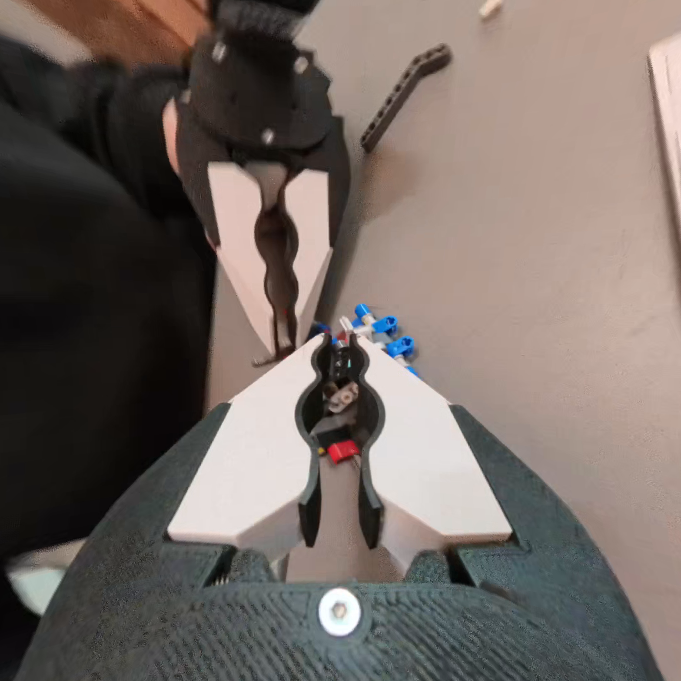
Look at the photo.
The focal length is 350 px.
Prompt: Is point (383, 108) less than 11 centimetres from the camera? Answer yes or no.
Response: No

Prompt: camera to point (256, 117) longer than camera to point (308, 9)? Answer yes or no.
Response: Yes

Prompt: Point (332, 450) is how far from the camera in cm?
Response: Point (332, 450) has a depth from the camera of 17.7 centimetres.

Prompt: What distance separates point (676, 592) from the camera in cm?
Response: Looking through the camera, point (676, 592) is about 10.7 centimetres away.

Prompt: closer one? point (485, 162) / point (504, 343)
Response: Of point (485, 162) and point (504, 343), the camera is closer to point (504, 343).

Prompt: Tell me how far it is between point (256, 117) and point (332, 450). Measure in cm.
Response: As the crow flies, point (256, 117) to point (332, 450) is 17.5 centimetres.

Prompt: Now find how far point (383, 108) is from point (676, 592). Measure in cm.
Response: A straight line from point (676, 592) to point (383, 108) would be 26.9 centimetres long.

